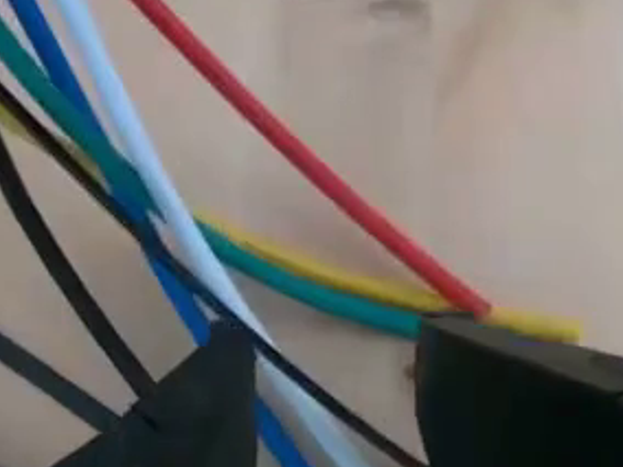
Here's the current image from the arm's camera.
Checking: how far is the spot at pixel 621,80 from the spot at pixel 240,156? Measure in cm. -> 9.2 centimeters.
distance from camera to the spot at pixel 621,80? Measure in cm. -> 17.2 centimeters.
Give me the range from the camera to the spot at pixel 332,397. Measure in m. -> 0.144 meters.
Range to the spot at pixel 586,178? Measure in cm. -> 16.2 centimeters.
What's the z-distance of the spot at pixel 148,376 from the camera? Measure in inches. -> 5.8 inches.
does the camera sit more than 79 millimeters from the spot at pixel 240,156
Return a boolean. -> True
